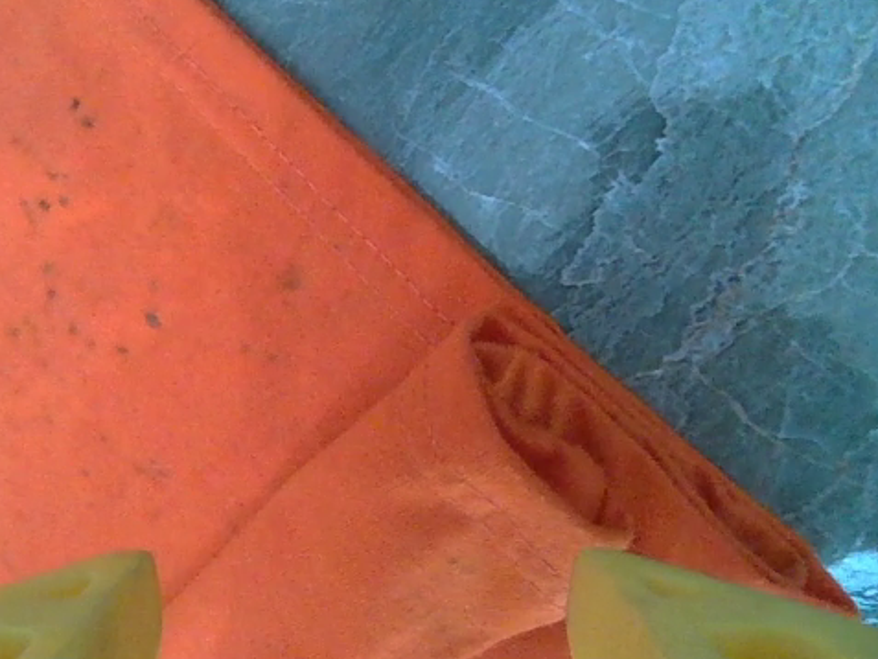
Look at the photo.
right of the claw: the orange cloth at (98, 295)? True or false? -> False.
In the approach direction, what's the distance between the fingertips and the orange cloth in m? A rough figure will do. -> Around 0.08 metres.
